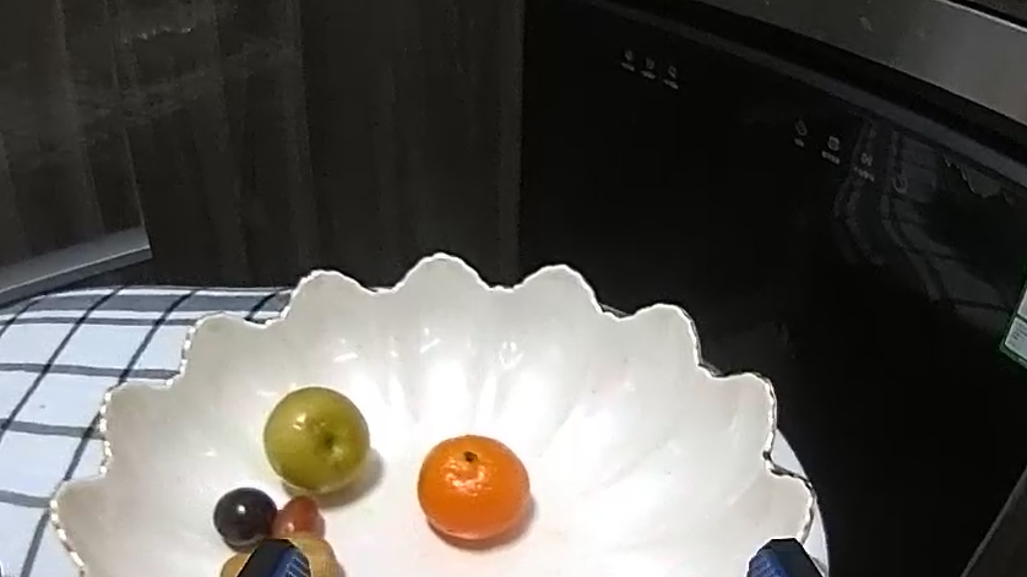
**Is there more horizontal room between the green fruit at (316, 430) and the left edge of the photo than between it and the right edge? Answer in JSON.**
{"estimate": "no"}

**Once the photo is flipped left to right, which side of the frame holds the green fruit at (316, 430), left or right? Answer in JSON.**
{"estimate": "right"}

